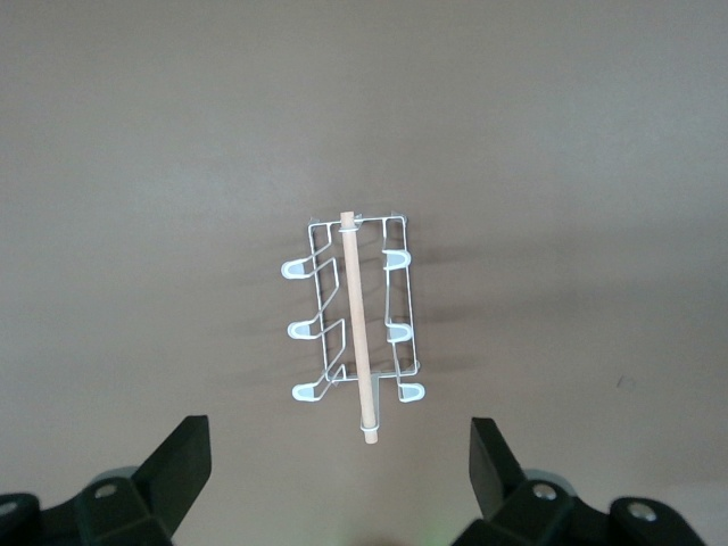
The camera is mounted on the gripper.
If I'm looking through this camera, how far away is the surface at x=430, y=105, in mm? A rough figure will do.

585

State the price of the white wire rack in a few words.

Can't tell from the photo.

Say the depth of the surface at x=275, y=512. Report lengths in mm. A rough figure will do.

688

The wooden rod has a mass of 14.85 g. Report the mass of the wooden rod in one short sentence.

The wooden rod has a mass of 14.85 g.

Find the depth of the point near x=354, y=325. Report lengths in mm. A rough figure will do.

455

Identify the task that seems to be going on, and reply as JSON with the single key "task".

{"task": "possibly approaching a white wire rack with a wooden rod using a two-fingered gripper"}

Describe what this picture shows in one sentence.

A white wire rack with several rounded hook-like ends and a light wooden rod running along its middle is seen against a plain greyish-beige surface, with two black gripper fingers at the bottom corners.

